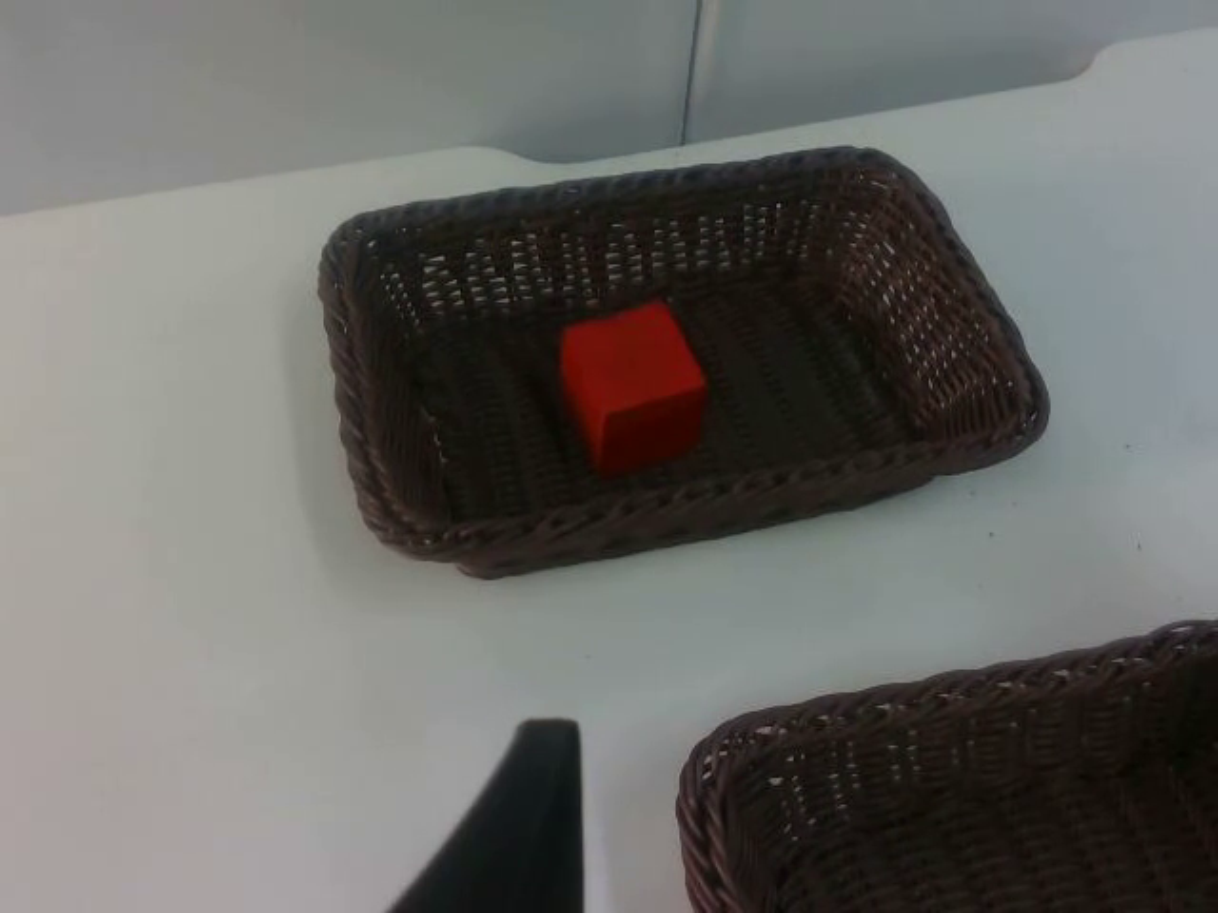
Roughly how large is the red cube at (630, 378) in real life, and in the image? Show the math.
Physical span ≈ 6.8 cm
Endpoints: (610, 316), (658, 461)
Apparent span = sqrt((658 - 610)^2 + (461 - 316)^2) = 153 px
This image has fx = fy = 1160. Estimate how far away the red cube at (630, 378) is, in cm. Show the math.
Depth = focal length * physical span / apparent span = 1160 * 6.8 / 153 = 51.6 cm
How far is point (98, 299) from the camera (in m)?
0.593
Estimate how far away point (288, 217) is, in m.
0.635
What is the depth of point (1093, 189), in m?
0.681
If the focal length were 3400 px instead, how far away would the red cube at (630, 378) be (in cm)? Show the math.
Depth = focal length * physical span / apparent span = 3400 * 6.8 / 153 = 151.1 cm
